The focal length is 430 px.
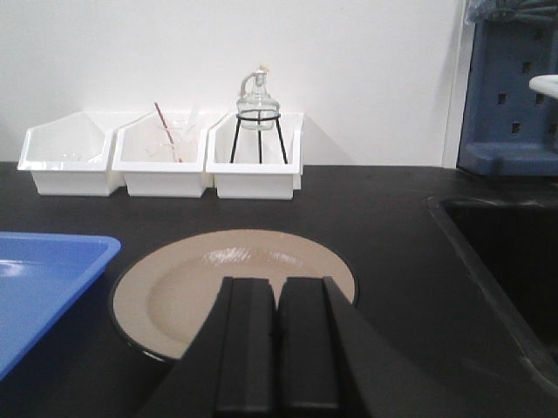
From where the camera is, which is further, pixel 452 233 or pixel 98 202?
pixel 98 202

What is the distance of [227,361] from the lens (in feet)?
0.269

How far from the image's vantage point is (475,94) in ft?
2.662

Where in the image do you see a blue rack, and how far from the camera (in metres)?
(510, 97), 0.805 metres

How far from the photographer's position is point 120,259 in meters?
0.547

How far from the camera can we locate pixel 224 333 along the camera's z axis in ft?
0.301

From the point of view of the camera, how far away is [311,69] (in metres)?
0.845

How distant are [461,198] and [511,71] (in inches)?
10.67

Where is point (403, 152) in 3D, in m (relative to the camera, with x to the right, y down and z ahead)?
(0.256, -0.087, 0.889)

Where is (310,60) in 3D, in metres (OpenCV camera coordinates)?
(0.062, -0.262, 0.839)

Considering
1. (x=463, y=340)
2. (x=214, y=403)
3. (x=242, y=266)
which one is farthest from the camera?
(x=242, y=266)

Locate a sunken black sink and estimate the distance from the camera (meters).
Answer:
(506, 252), 0.687 meters

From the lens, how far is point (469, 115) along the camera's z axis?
82.8 cm

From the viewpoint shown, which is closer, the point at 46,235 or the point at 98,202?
the point at 46,235

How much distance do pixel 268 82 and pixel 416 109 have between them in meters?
0.296

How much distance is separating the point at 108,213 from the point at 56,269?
0.576 feet

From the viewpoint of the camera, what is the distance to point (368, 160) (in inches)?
35.48

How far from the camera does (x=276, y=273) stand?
0.456 m

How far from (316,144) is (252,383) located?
83.9 centimetres

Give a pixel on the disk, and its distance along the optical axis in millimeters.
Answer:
(201, 292), 427 millimeters
